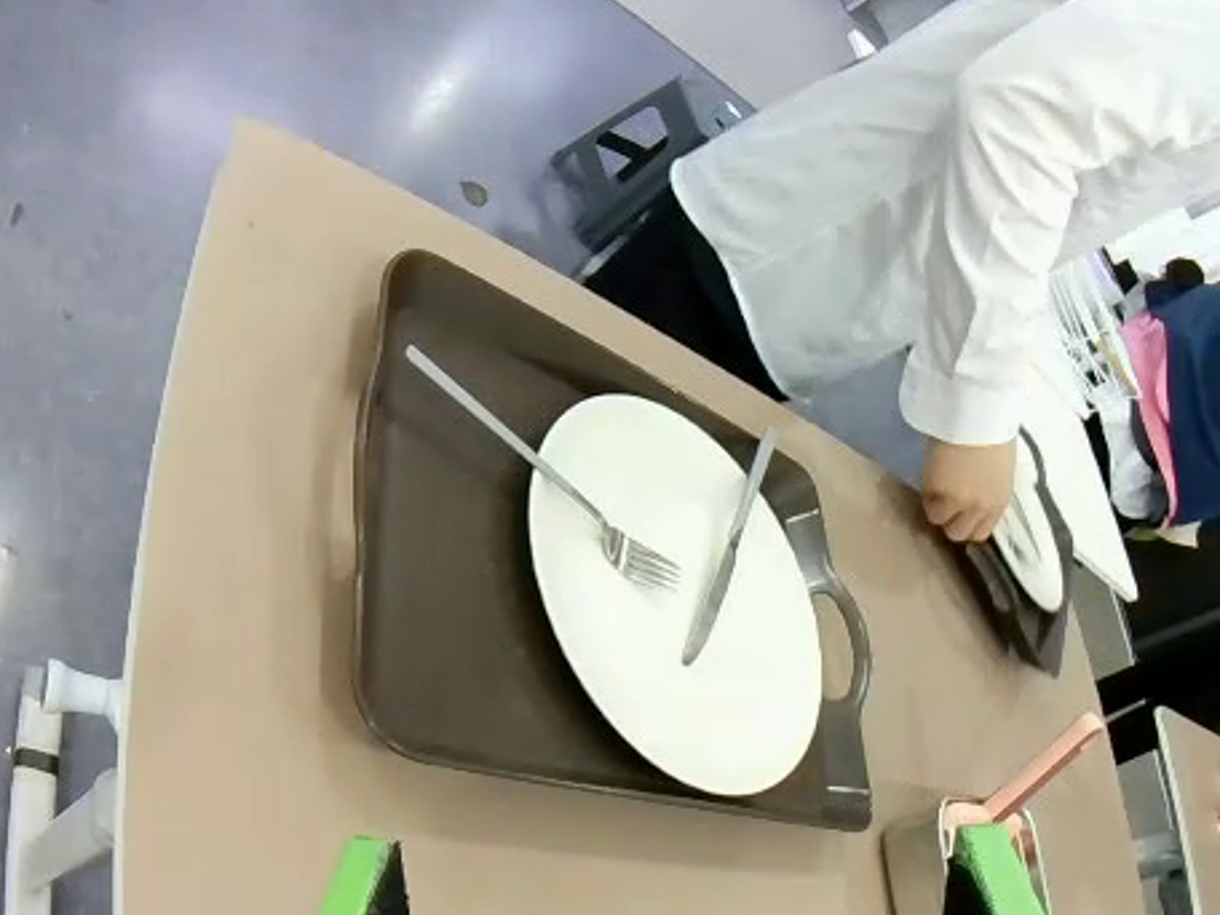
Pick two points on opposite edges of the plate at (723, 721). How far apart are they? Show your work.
Physical span ≈ 25.2 cm
Opposite edges: (575, 408), (777, 783)
Span in pixels = √((777 − 575)² + (783 − 408)²) = 426 px
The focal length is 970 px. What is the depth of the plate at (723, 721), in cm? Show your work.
Distance = focal length × physical span ÷ span in pixels = 970 × 25.2 ÷ 426 = 57.4 cm
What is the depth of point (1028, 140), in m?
0.621
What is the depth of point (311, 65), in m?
1.728
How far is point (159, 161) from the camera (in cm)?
137.1
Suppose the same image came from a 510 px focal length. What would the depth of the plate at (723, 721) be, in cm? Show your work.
Distance = focal length × physical span ÷ span in pixels = 510 × 25.2 ÷ 426 = 30.2 cm
